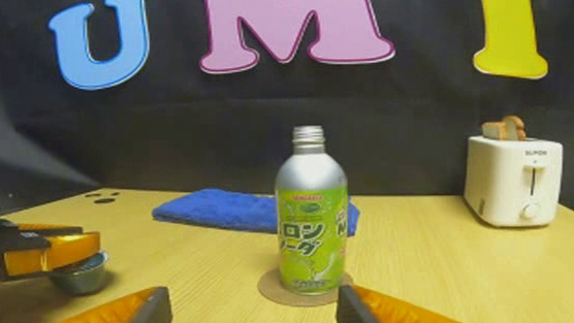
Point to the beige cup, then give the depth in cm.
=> This photo doesn't show any beige cup.
How far off is the spot at (132, 122) from whoever took this picture in cm? Reply in plain English.
=> The depth is 68.4 cm.
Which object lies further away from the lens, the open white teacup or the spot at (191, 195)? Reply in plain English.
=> I don't see the open white teacup anywhere in the frame.
So is the toaster further from the camera than 20 cm, would you say? Answer yes or no.
=> Yes.
